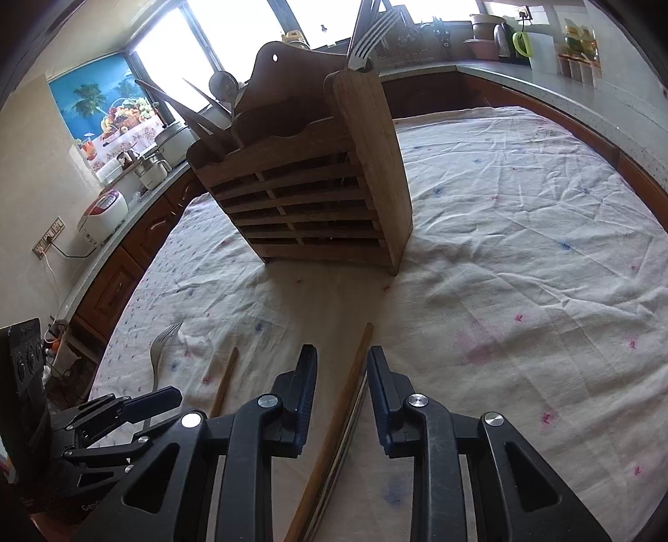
**Question:** fork visible? Answer yes or no.
**Answer:** Yes.

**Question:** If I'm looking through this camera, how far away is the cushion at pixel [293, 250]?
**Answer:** No cushion visible.

